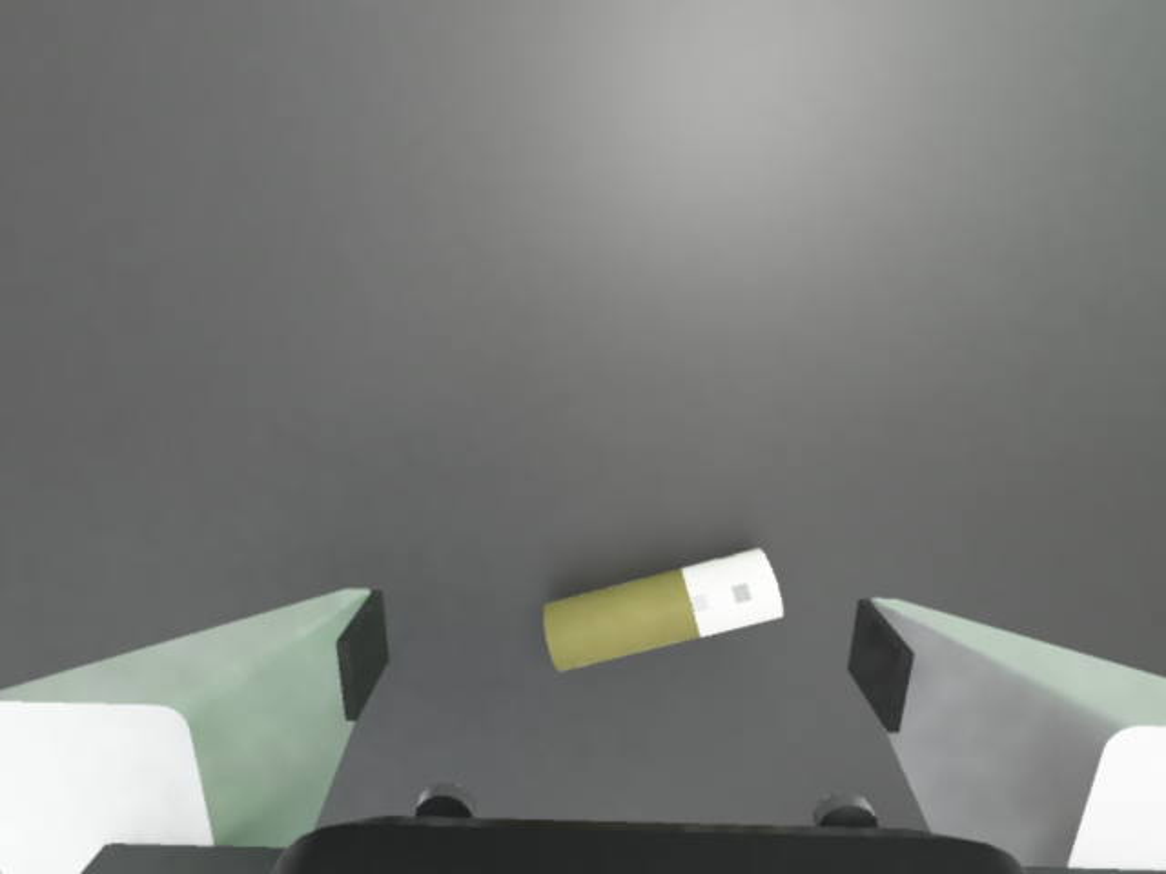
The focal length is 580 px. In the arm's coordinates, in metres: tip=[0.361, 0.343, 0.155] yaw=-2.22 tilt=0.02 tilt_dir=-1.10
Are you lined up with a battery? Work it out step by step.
Battery: at (662, 610)
Where the gripper would land: (604, 478)
Error right in the image ≈ 0.017 m
Error up in the image ≈ -0.035 m
Image right, in the arm's axes = (cos(yaw), sin(yaw)) = (cos(-2.22), sin(-2.22)) = (-0.605, -0.797)
Image up, in the arm's axes = (-sin(yaw), cos(yaw)) = (0.797, -0.605)
Move = error right · image right + error up · image up = 0.017 · (-0.605, -0.797) + (-0.035) · (0.797, -0.605) = (-0.038, 0.008) m
New position = tip + move = (0.361, 0.343) + (-0.038, 0.008) = (0.323, 0.351) m
Distance to move = √((-0.038)² + 0.008²) = 0.039 m
Lined up (within 0.02 m)? 0.039 ≥ 0.02, so no
